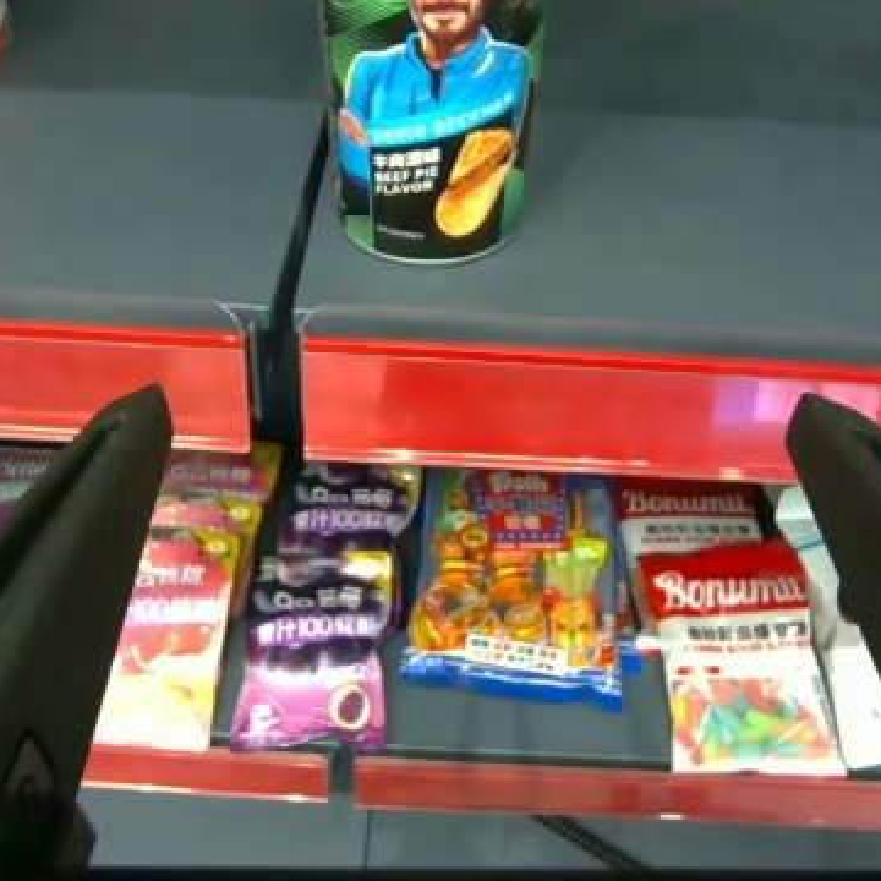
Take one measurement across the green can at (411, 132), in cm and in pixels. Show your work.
Actual span ≈ 5.8 cm
Endpoints: (336, 132), (527, 132)
Span in pixels = 527 - 336 = 191 px
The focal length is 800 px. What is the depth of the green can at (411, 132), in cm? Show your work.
Distance from the camera = focal length * actual span / span in pixels = 800 * 5.8 / 191 = 24.3 cm
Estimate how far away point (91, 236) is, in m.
0.27
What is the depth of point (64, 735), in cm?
8.8
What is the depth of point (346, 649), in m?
0.59
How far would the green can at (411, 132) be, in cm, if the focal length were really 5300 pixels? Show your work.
Distance from the camera = focal length * actual span / span in pixels = 5300 * 5.8 / 191 = 160.9 cm
